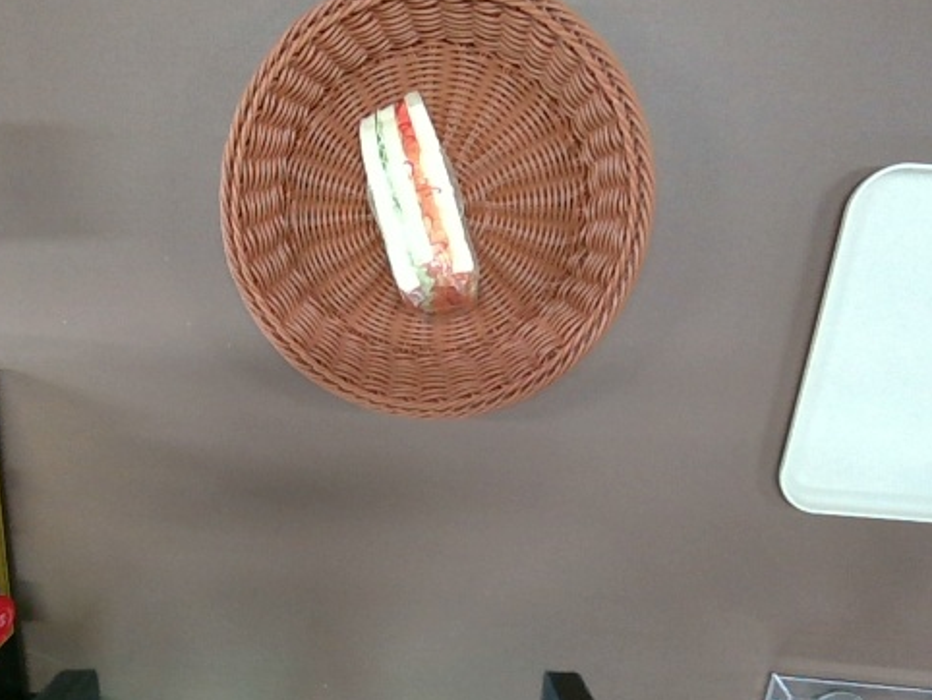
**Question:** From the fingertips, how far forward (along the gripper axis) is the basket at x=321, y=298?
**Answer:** 0.432 m from the fingertips.

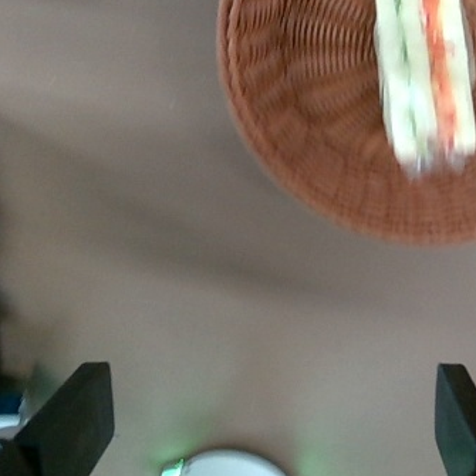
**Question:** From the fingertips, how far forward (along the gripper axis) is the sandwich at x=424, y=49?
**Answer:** 0.184 m from the fingertips.

